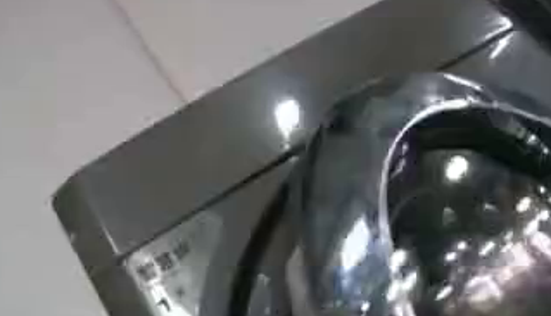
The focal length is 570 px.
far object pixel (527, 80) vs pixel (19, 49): pixel (19, 49)
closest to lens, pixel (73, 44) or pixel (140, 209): pixel (140, 209)
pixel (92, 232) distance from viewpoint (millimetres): 672
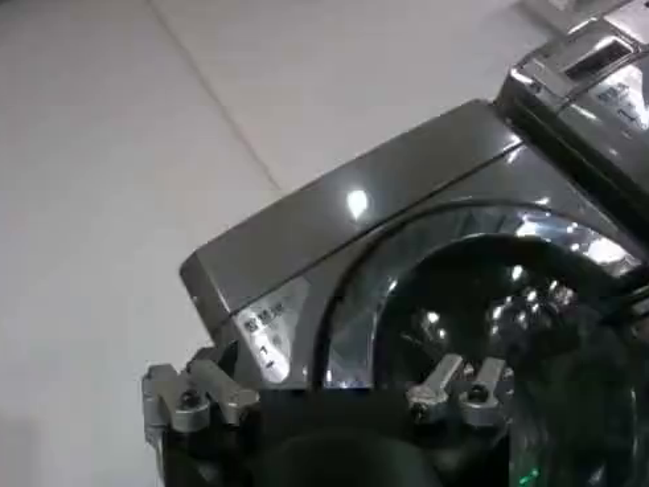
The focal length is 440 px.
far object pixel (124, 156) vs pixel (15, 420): pixel (124, 156)
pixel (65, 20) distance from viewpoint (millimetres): 2233
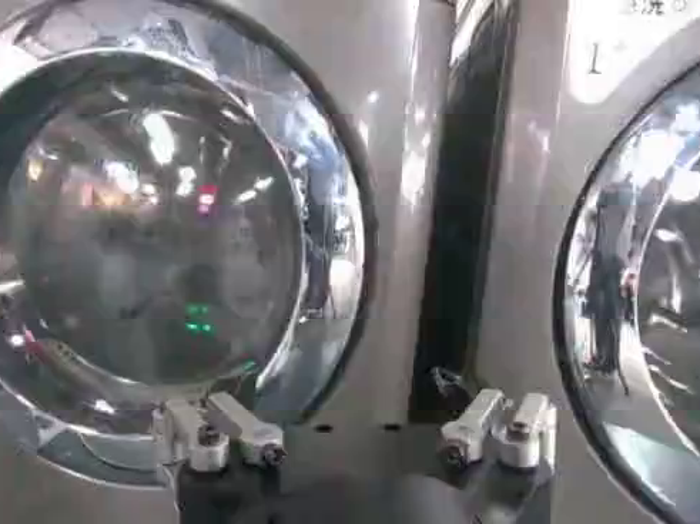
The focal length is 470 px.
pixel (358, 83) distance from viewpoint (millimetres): 534
